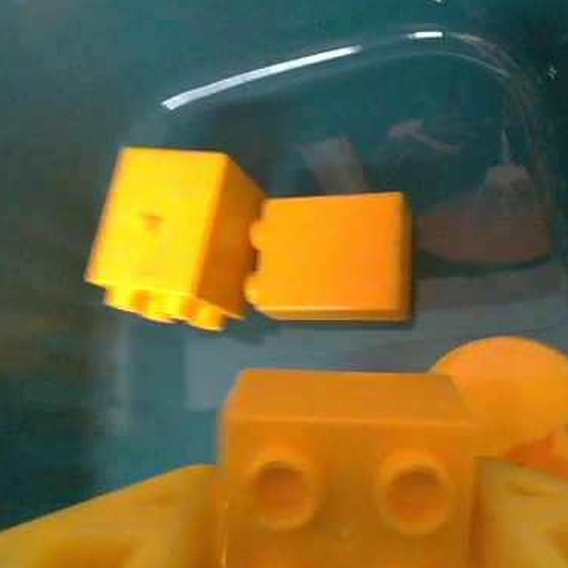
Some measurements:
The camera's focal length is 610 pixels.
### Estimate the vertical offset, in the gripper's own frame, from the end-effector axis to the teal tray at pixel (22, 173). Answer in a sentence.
Move 0.023 m up.

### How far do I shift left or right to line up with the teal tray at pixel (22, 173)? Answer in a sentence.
It comes to 0.085 m to the left.

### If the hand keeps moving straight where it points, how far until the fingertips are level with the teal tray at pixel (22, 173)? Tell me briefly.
Roughly 0.090 m.

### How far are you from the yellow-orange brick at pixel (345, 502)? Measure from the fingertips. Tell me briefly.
0.015 m, roughly.

